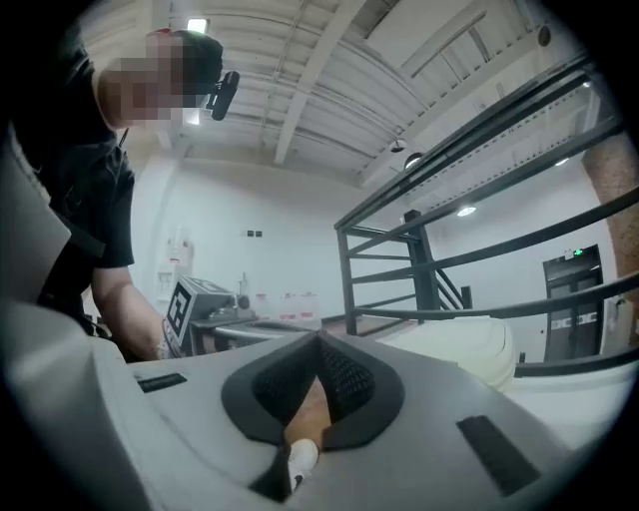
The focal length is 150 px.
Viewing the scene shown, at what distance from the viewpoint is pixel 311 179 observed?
3005 millimetres

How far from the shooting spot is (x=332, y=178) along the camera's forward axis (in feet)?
10.678

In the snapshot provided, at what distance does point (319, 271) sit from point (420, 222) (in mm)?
2101

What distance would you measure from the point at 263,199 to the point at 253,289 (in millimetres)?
1567

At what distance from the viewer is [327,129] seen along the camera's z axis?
2.408m

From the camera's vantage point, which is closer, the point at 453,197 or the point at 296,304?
the point at 296,304

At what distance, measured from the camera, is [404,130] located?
2.258 m

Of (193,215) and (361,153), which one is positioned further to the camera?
(361,153)

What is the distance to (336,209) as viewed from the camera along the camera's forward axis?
308.6cm

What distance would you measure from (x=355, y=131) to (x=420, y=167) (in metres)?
2.769

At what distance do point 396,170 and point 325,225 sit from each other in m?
2.403

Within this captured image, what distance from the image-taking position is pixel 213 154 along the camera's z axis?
2277 mm

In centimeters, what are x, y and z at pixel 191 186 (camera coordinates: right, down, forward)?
(-223.4, -116.3, 204.0)

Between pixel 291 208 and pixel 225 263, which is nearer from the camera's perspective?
pixel 225 263

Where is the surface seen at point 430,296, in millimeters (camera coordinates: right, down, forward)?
(1213, 483, 1390)

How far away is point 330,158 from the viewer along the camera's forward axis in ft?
10.039

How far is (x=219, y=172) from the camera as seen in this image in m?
2.286

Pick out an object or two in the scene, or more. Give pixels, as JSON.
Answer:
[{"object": "bin", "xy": [465, 343]}]
